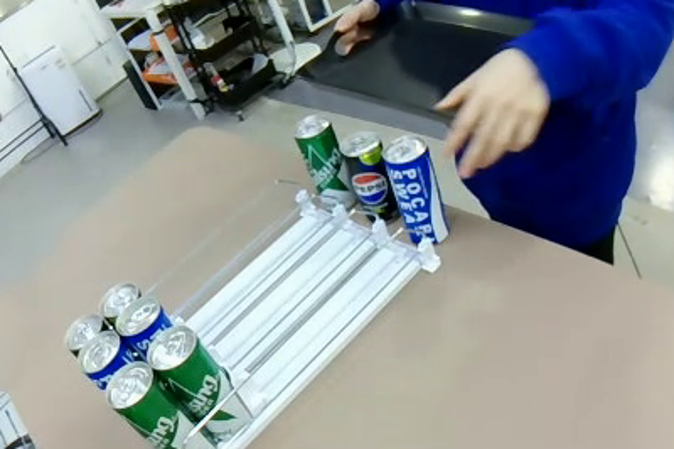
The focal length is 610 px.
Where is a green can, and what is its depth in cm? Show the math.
Location: (184, 367)
Endpoints: (178, 399), (219, 367)
Size in pixels = sqrt((219 - 178)**2 + (399 - 367)**2) = 52 px
Real size ~ 5.0 cm
Distance = focal length * real size / size in pixels = 610 * 5.0 / 52 = 58.7 cm
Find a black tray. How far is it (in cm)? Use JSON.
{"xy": [420, 54], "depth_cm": 83.4}
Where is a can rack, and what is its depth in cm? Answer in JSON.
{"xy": [315, 275], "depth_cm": 76.0}
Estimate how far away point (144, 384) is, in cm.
53.4
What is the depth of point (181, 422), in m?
0.566
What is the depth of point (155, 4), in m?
2.781
